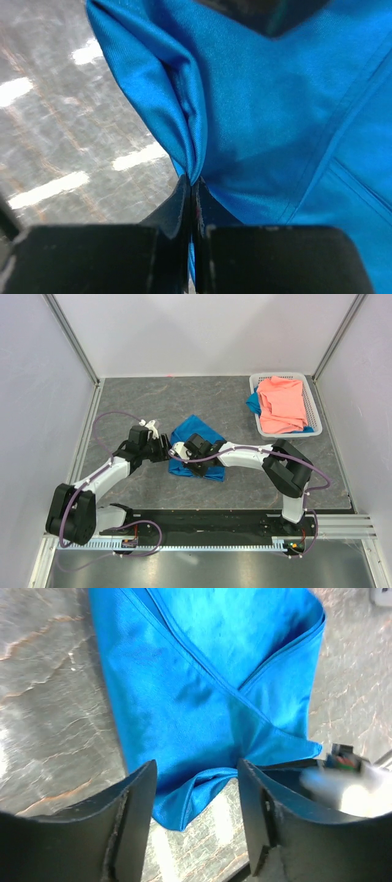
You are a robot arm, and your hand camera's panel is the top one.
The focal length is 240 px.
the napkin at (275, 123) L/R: right
